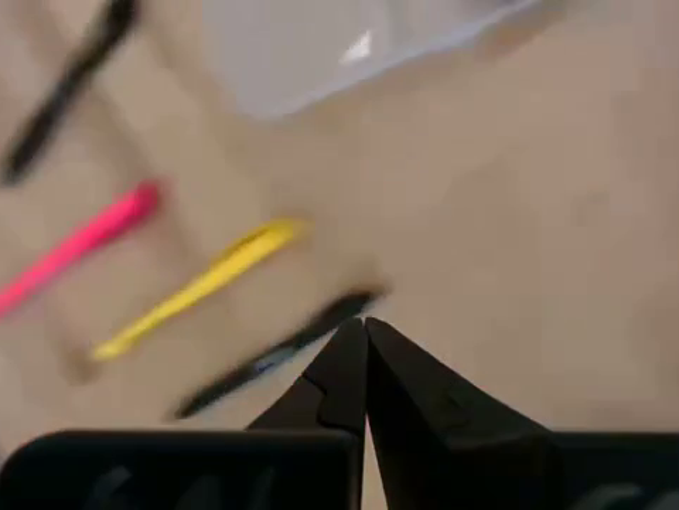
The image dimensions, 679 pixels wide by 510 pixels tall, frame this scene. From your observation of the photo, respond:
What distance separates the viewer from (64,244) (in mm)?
247

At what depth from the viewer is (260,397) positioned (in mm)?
264

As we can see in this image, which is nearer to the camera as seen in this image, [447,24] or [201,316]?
[447,24]

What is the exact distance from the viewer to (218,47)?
236 mm

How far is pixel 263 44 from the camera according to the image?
0.235 m

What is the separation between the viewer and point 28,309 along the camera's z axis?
9.95 inches

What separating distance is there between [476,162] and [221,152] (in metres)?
0.136

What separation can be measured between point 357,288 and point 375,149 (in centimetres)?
7.6

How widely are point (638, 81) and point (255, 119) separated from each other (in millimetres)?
199

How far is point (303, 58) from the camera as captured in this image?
236 millimetres

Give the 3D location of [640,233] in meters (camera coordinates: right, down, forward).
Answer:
(0.162, -0.012, 0.254)

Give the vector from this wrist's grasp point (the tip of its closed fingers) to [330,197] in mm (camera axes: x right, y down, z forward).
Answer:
(-11, -50, 138)

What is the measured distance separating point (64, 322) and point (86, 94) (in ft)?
0.419

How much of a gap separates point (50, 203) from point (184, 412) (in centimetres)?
14.1

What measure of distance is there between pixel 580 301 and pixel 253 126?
203 millimetres

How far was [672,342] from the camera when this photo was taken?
0.263 m

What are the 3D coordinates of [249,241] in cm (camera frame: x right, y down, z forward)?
(-4.9, -0.7, 24.7)

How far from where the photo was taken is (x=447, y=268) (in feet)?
0.837

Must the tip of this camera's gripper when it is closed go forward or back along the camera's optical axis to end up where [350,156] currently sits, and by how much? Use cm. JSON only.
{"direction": "forward", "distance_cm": 13.5}

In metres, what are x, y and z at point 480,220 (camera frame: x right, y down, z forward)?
(0.075, -0.019, 0.251)

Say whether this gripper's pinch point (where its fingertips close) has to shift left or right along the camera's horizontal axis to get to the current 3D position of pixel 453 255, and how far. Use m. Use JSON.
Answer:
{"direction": "right", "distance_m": 0.057}

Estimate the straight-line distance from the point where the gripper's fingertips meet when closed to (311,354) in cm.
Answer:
15.7

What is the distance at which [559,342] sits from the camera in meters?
0.262

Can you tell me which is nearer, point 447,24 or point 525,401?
point 447,24
